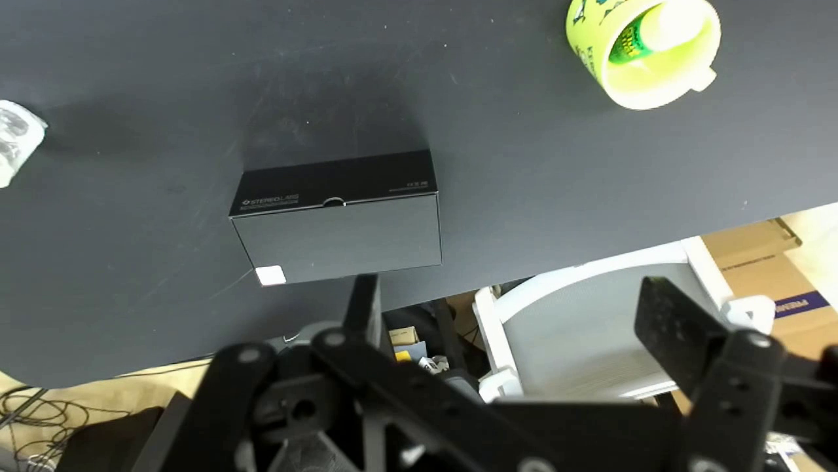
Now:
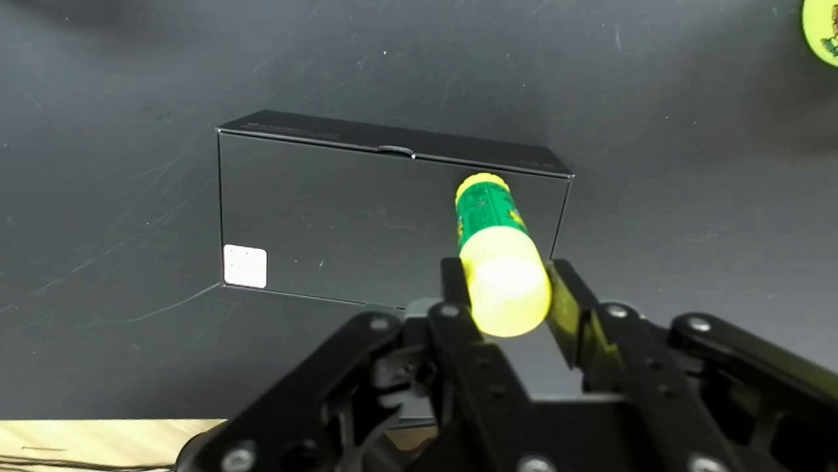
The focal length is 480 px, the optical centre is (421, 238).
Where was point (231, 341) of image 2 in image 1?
[272, 296]
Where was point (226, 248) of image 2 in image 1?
[257, 269]
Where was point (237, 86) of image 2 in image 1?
[221, 163]
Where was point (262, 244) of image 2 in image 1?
[277, 263]
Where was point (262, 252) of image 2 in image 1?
[278, 266]
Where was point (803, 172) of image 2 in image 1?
[596, 122]
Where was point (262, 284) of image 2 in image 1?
[283, 281]
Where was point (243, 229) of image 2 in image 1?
[263, 259]
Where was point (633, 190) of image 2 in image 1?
[492, 158]
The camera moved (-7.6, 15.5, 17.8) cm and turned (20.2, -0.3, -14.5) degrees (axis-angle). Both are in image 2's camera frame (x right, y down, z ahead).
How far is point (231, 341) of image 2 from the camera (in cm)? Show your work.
In image 1: (272, 296)
Lens distortion: small
Without the rotation = (272, 296) rotated by (-20.2, 0.3, 14.5) degrees = (227, 436)
Shift in y = 436 - 341 = 95 px
Pixels from centre = 436 - 238 = 198 px
Depth = (focal length × move down - pixels from centre × move ahead) / shift = (480 × 15.5 - 198 × 17.8) / 95 = (7440 - 3524.4) / 95 = 3915.6 / 95 = 41.2 cm
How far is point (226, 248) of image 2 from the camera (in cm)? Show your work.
In image 1: (257, 269)
Lens distortion: small
Without the rotation = (257, 269) rotated by (-20.2, 0.3, 14.5) degrees = (223, 401)
Shift in y = 401 - 248 = 153 px
Pixels from centre = 401 - 238 = 163 px
Depth = (focal length × move down - pixels from centre × move ahead) / shift = (480 × 15.5 - 163 × 17.8) / 153 = (7440 - 2901.4) / 153 = 4538.6 / 153 = 29.7 cm
